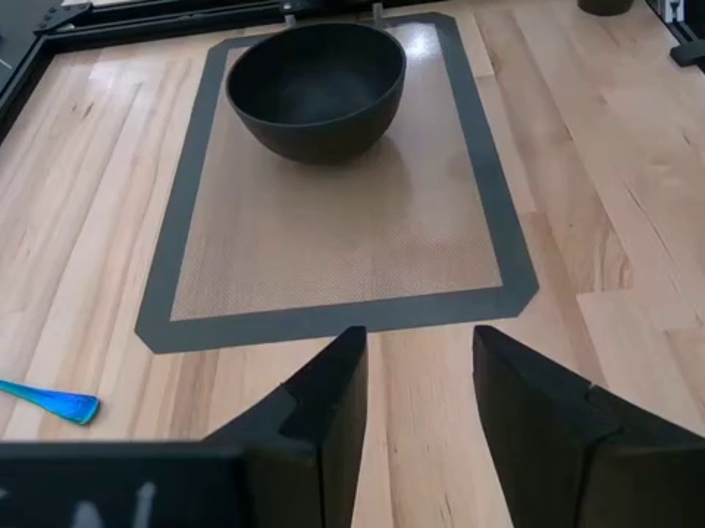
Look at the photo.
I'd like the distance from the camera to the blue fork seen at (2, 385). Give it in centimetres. around 34.2 cm
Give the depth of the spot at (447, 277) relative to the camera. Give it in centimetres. around 34.6 cm
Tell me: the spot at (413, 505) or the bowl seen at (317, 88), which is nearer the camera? the spot at (413, 505)
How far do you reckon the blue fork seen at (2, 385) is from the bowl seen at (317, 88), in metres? around 0.349 m
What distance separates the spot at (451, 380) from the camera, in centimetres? around 30.1 cm
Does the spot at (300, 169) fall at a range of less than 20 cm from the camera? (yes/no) no
